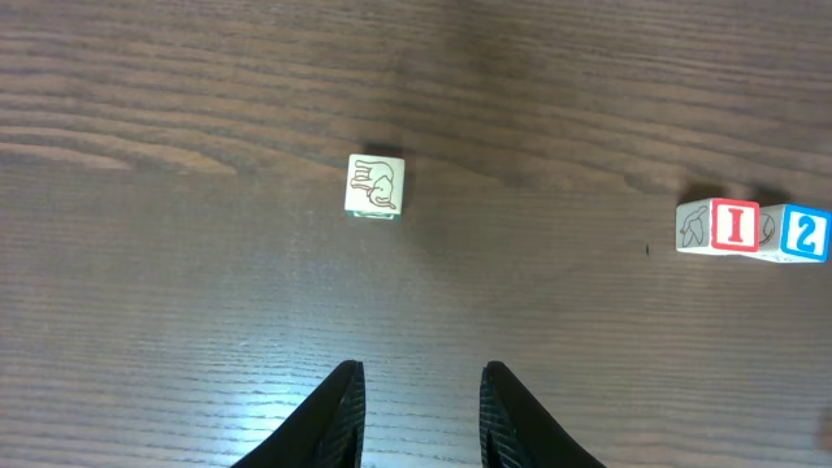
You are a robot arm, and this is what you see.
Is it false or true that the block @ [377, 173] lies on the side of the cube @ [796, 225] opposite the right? true
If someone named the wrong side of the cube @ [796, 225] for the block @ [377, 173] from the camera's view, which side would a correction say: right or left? left
